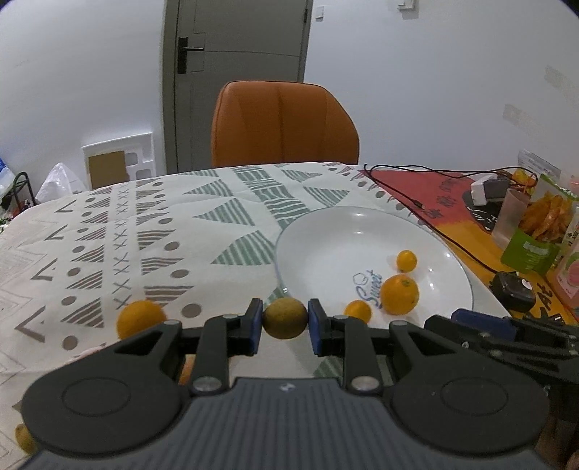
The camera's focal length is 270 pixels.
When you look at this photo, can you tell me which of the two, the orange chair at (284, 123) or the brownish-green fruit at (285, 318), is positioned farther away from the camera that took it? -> the orange chair
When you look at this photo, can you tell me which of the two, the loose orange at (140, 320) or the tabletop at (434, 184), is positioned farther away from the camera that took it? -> the tabletop
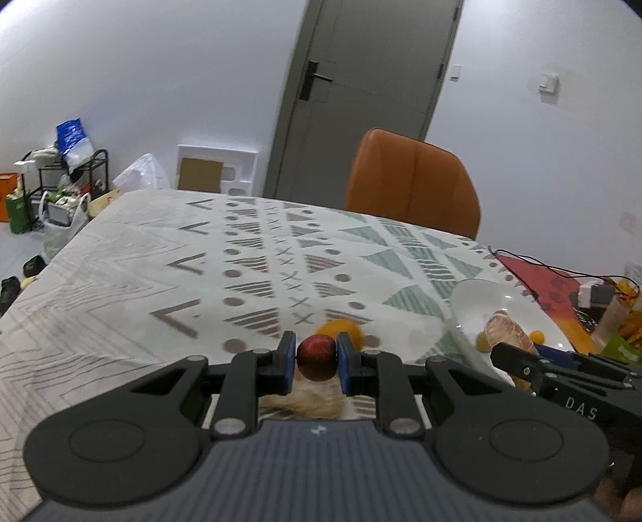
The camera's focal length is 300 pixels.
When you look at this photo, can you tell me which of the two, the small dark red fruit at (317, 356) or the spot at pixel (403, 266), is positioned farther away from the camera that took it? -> the spot at pixel (403, 266)
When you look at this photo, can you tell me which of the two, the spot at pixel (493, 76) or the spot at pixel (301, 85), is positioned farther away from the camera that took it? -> the spot at pixel (301, 85)
